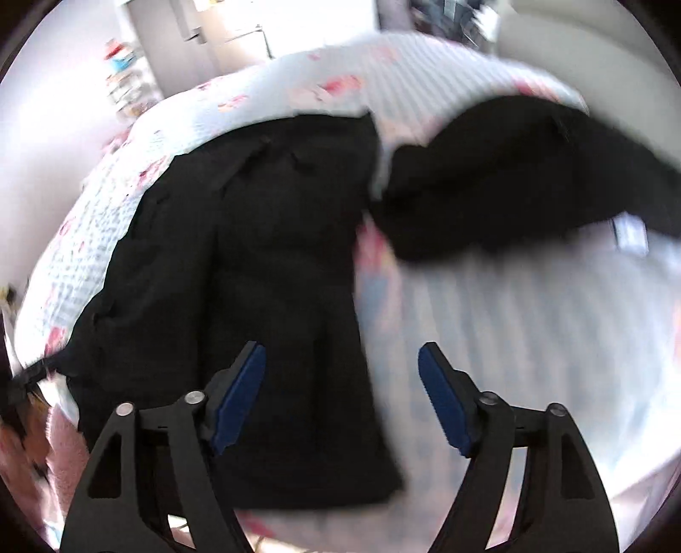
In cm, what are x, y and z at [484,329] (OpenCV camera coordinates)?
(12.8, 4.3, 20.6)

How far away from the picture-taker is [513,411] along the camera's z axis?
61 millimetres

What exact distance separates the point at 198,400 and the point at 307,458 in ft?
0.446

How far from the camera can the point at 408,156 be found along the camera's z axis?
305 millimetres

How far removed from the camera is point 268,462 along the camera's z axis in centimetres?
16.1

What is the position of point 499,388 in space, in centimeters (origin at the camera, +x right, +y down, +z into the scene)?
(12.9, 8.7, 17.2)

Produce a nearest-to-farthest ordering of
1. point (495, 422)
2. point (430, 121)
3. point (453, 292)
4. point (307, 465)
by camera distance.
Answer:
1. point (495, 422)
2. point (307, 465)
3. point (453, 292)
4. point (430, 121)

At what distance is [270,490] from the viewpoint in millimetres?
148

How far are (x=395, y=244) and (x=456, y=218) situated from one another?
0.220ft

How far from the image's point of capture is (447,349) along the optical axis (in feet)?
0.669

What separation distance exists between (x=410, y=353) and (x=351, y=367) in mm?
50

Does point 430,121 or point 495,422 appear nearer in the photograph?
point 495,422

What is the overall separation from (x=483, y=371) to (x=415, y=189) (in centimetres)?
18.9

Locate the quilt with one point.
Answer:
[531,319]

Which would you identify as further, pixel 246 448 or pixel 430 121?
pixel 430 121

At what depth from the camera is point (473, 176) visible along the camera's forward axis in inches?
8.53

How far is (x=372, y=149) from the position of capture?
0.370 metres

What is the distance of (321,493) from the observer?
14.6 cm
